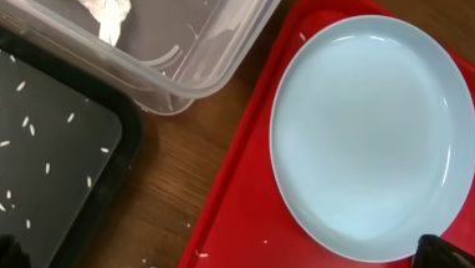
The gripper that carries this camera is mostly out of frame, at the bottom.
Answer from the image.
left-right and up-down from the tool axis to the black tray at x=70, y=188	left by 3.8 inches, down by 3.3 inches
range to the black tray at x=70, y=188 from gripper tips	7.4 inches
